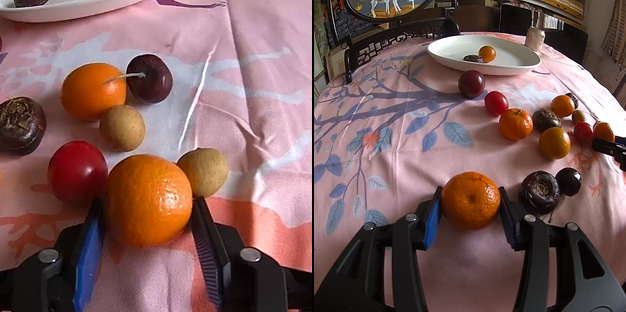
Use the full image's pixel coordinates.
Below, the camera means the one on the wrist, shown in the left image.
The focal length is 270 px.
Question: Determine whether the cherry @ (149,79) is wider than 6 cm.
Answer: No.

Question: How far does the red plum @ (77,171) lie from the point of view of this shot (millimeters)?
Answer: The camera is 120 mm from the red plum @ (77,171).

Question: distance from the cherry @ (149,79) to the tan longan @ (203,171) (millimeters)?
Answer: Estimated: 66 mm.

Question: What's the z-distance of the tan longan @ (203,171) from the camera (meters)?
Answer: Looks like 0.117 m.

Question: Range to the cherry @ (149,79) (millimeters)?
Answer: It's roughly 155 mm from the lens.

